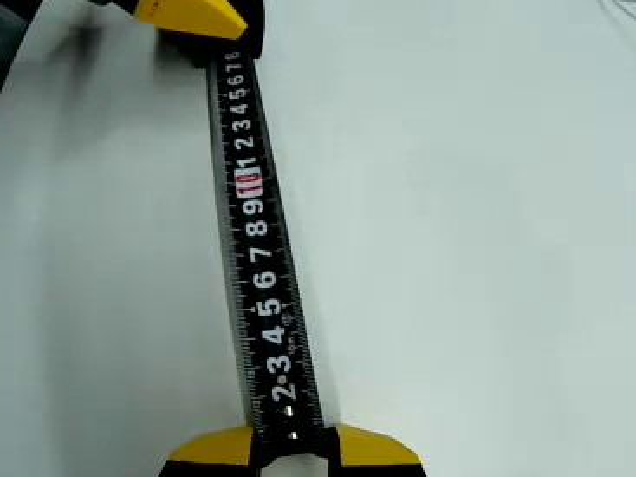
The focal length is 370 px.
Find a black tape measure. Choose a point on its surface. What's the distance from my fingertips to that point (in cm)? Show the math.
Where the fingertips would meet: at (305, 412), depth ≈ 12.5 cm
Black tape measure: at (266, 309), depth ≈ 11.6 cm
Forward = object depth - fingertip depth = 11.6 - 12.5 = -0.9 cm
Right of the fingertips ≈ -1.3 cm
Down from the fingertips ≈ -4.1 cm
Distance = √(forward² + right² + down²) = √((-0.9)² + (-1.3)² + (-4.1)²) = 4.4 cm
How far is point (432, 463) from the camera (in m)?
0.117
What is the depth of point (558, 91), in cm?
17.3
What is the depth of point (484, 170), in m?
0.154
